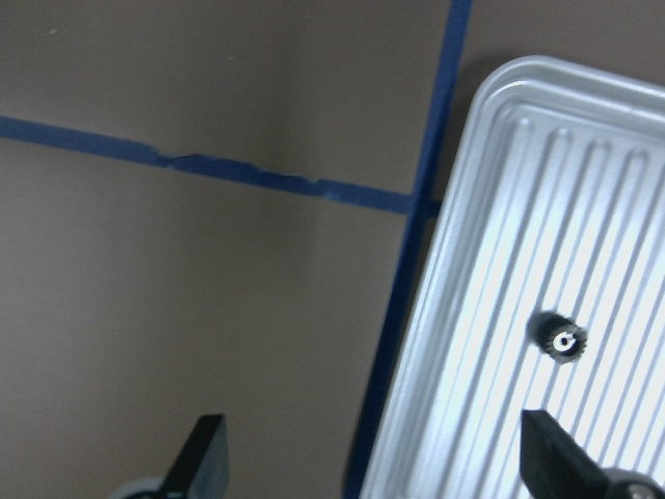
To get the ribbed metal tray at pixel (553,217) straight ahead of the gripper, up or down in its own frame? up
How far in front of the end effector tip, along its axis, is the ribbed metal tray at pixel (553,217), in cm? around 8.9 cm
